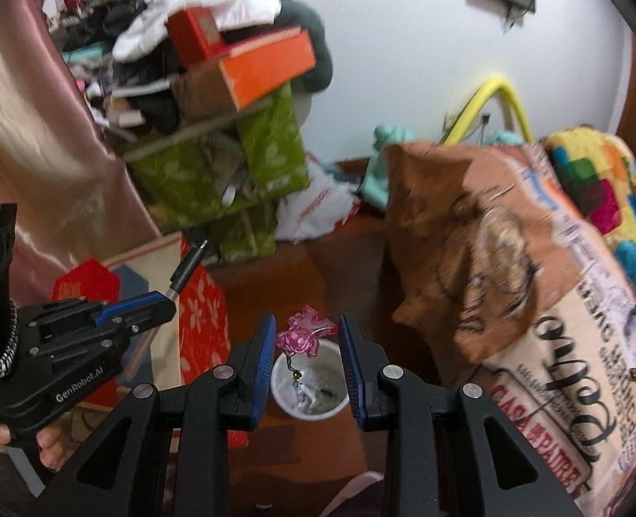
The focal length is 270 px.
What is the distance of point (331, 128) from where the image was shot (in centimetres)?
102.9

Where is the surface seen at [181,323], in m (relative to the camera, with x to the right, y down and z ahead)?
(-0.280, 0.135, 0.486)

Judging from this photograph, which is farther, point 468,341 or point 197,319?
point 197,319

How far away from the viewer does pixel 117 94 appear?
0.33 metres

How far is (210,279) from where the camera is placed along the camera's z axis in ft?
2.43

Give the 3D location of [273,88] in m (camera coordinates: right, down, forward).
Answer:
(-0.083, -0.339, 0.445)

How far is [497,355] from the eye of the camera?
12.10 inches

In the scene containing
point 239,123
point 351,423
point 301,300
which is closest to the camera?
point 239,123

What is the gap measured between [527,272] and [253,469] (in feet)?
2.56

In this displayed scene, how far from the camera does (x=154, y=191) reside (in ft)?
1.79

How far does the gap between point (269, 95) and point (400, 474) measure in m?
0.57

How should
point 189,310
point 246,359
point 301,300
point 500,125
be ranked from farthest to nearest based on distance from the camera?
point 500,125, point 301,300, point 189,310, point 246,359

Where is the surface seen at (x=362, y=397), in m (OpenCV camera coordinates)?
(0.014, 0.042, 0.072)

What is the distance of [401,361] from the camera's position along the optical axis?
2.329ft

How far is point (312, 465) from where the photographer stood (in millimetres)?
551

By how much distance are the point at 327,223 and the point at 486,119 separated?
3.492 ft

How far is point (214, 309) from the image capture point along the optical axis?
70.7cm

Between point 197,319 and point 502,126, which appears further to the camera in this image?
point 502,126

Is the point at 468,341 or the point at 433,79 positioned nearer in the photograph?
the point at 468,341

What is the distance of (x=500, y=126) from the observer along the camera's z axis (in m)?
1.10

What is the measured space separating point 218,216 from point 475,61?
4.166 ft

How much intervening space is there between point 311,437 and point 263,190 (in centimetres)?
66.4

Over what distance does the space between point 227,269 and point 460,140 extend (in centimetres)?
117.6
